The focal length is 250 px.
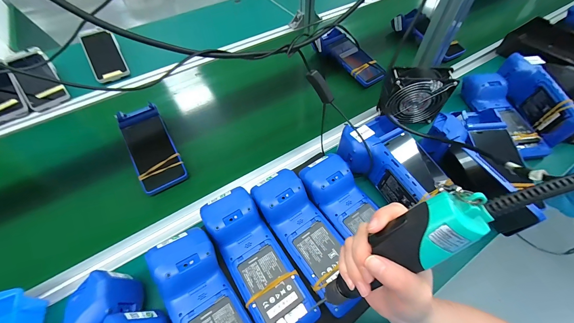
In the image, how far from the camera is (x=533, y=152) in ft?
1.59

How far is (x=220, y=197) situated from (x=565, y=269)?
5.921 ft

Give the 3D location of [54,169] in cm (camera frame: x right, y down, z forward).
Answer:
(-94.7, 3.2, 100.8)

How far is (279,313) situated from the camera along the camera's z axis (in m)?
0.33

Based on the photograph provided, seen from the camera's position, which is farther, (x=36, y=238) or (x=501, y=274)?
(x=501, y=274)

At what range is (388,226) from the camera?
20.8 centimetres

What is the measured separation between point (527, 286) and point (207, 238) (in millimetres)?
1920

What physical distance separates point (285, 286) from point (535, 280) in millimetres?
1780

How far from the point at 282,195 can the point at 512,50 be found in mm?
738

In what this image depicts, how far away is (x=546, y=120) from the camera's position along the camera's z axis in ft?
1.61

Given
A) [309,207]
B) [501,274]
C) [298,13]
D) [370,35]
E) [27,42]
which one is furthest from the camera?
[501,274]

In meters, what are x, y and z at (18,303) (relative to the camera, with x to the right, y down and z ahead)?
(-0.350, 0.185, 0.323)

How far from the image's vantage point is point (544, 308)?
1432 millimetres

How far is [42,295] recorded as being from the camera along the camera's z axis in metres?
0.36

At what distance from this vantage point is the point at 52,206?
41.23 inches

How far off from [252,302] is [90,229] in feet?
4.03

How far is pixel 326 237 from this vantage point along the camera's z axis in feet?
1.27

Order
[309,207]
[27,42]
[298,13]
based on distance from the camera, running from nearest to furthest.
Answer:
[309,207] → [298,13] → [27,42]

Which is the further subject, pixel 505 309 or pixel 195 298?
pixel 505 309

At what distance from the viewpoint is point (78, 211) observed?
44.71 inches

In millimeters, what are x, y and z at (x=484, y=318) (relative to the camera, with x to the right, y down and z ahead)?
(241, 191, 301)

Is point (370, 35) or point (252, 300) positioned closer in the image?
point (252, 300)

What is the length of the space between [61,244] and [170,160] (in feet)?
3.45
